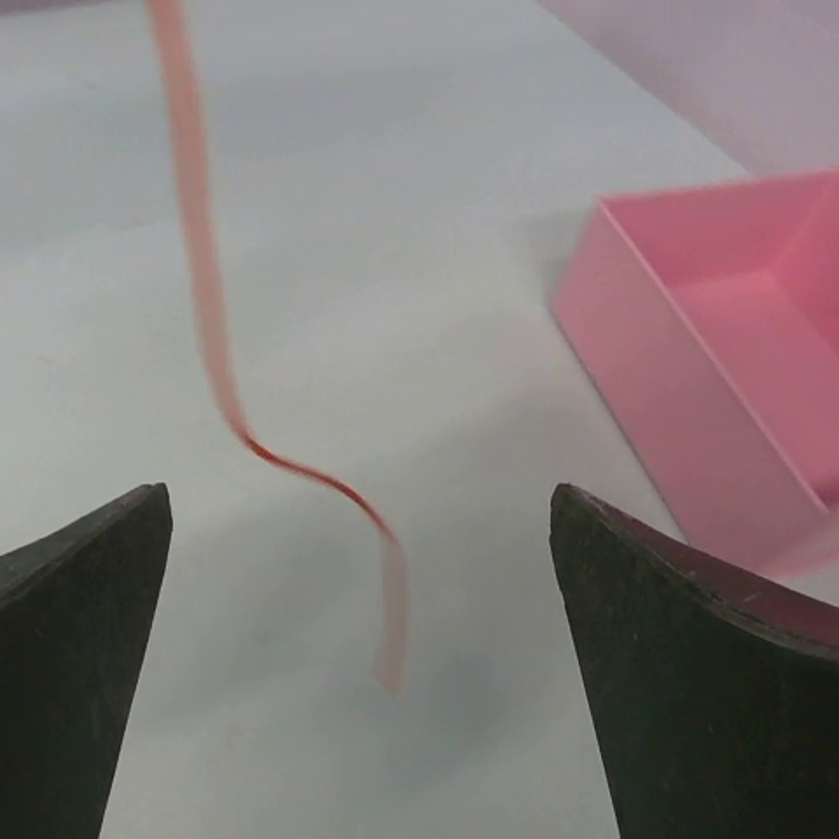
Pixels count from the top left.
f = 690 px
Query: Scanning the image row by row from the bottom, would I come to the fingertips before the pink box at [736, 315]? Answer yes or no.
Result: yes
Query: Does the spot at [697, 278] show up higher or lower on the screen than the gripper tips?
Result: higher
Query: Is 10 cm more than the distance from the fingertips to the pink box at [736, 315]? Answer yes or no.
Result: no
